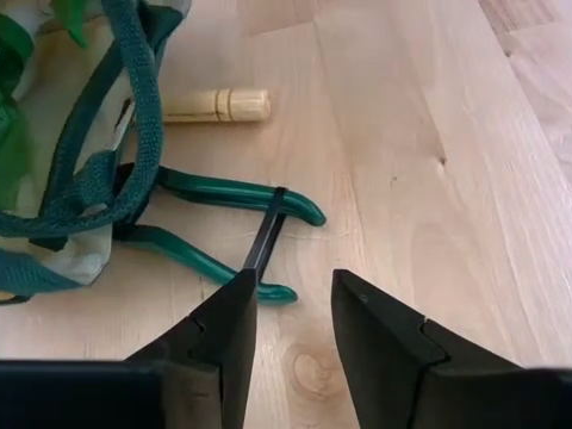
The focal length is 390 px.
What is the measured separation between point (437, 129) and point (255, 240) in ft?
0.37

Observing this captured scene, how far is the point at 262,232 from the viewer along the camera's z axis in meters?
0.18

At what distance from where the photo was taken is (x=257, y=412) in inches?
6.35

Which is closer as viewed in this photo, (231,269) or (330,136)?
(231,269)

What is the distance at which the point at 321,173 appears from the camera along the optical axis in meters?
0.20

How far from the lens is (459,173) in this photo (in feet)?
0.64

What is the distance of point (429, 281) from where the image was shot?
0.579 ft

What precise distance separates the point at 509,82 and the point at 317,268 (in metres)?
0.14

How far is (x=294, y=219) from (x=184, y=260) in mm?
58

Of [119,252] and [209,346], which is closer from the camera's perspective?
[209,346]

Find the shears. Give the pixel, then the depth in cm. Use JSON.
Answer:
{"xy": [232, 193], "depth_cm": 19.2}

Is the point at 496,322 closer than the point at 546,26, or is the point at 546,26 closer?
the point at 496,322

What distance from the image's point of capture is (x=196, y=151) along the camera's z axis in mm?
219

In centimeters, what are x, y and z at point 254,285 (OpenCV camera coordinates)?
(-0.8, 1.7, 9.3)

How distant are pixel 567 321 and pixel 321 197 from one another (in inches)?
4.55

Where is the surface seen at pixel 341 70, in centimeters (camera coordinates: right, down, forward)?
(3.2, -8.5, 23.1)

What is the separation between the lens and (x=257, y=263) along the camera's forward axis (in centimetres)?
18.1

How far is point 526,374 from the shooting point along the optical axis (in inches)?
1.62
